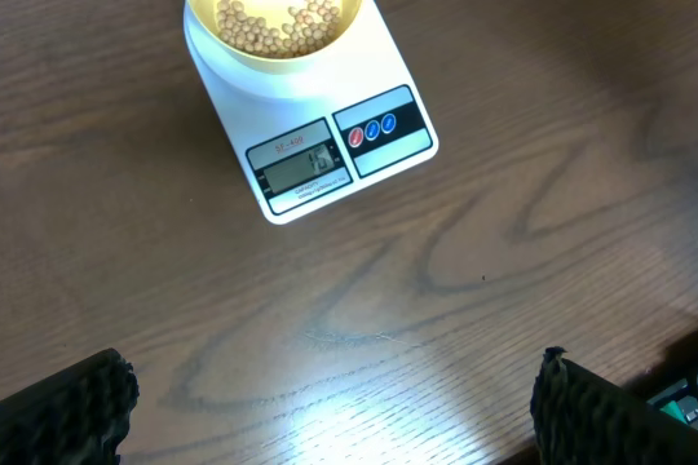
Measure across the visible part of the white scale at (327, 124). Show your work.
Real span ≈ 14.9 cm
Edges: (222, 120), (393, 43)
Apparent span = √((393 - 222)² + (120 - 43)²) = 188 px
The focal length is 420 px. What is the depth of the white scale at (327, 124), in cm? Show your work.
Depth = focal length × real span / apparent span = 420 × 14.9 / 188 = 33.3 cm
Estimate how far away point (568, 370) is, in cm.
8.4
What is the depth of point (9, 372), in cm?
30.4
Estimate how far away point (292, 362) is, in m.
0.325
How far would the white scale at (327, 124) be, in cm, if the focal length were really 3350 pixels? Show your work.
Depth = focal length × real span / apparent span = 3350 × 14.9 / 188 = 265.5 cm
